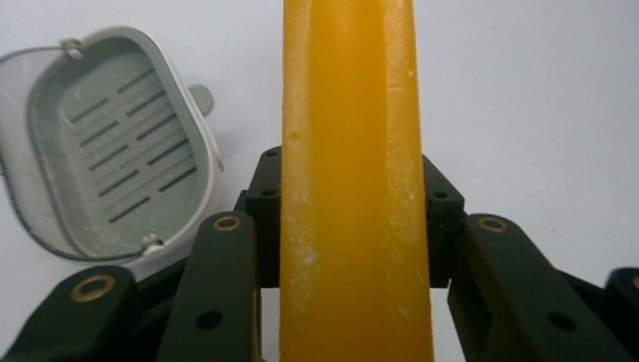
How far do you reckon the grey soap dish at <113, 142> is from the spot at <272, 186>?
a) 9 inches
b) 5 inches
b

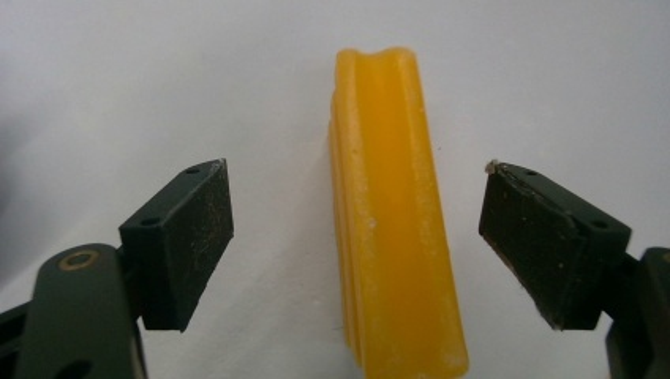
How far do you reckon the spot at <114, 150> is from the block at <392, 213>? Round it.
6 inches

